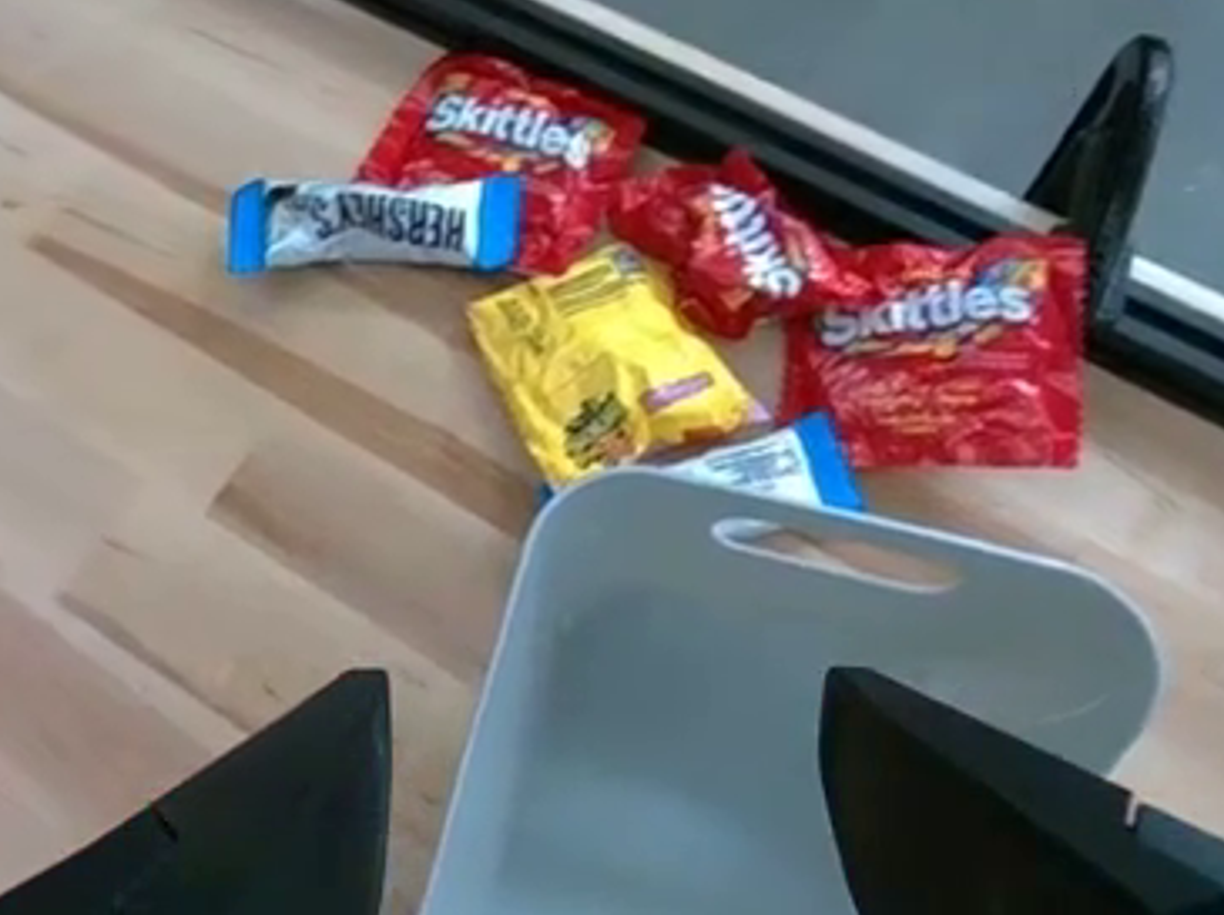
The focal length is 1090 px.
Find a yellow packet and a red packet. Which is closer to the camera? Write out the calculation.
Yellow packet: pixel (622, 390), depth ≈ 32.0 cm
Red packet: pixel (487, 122), depth ≈ 36.1 cm
Comparison: 32.0 < 36.1
Closer: yellow packet
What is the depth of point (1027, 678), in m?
0.256
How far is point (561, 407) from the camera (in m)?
0.325
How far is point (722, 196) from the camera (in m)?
0.337
